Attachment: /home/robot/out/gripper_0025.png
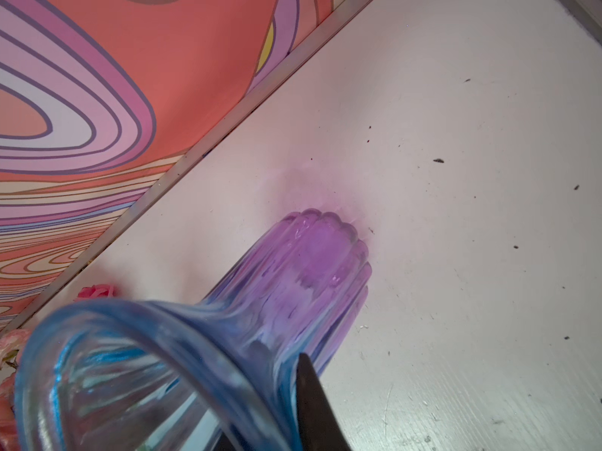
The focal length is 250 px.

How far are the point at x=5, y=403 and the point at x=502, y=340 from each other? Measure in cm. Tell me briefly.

Around 65.7 cm, point to point.

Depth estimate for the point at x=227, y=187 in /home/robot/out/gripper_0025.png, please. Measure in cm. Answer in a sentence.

It's about 31.2 cm away.

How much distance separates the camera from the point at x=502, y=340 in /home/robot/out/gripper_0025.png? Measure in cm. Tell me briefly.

22.9 cm from the camera.

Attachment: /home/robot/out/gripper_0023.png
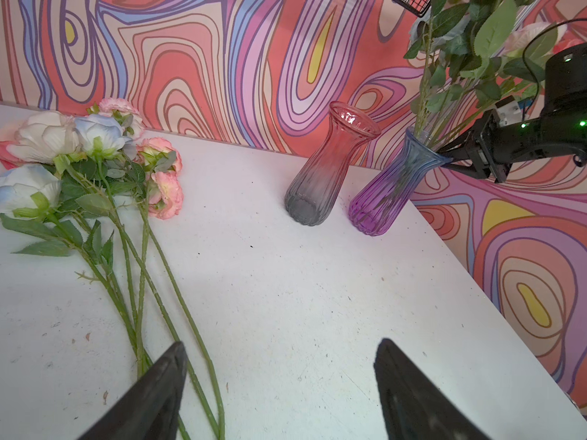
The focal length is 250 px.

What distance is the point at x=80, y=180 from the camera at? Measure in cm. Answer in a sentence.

I'd say 32.2 cm.

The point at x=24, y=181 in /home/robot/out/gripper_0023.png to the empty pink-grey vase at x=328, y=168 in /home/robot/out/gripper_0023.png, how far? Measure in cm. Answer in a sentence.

They're about 43.1 cm apart.

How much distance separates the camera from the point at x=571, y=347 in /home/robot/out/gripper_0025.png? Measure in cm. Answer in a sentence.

The camera is 21.7 cm from the point at x=571, y=347 in /home/robot/out/gripper_0025.png.

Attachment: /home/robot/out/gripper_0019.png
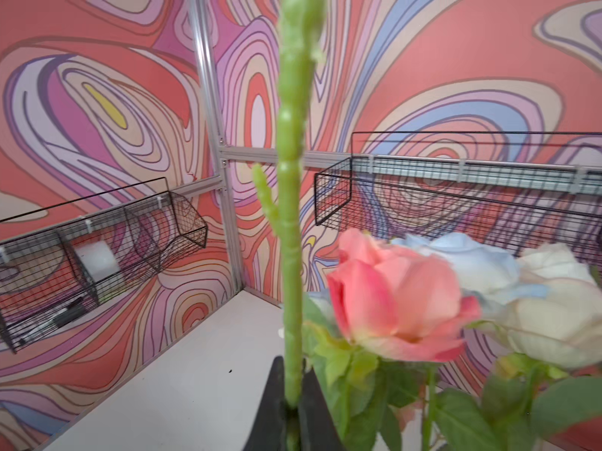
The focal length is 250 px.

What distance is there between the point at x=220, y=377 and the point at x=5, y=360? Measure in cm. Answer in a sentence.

I get 41.8 cm.

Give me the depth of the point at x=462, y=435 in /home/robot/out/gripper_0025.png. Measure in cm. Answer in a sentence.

The point at x=462, y=435 in /home/robot/out/gripper_0025.png sits about 23.8 cm away.

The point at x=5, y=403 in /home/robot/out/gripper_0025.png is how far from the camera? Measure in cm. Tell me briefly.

Maybe 34.4 cm.

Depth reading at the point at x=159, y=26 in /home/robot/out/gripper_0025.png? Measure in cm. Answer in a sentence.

Its depth is about 20.4 cm.

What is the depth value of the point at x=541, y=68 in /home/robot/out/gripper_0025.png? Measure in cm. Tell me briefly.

22.0 cm from the camera.

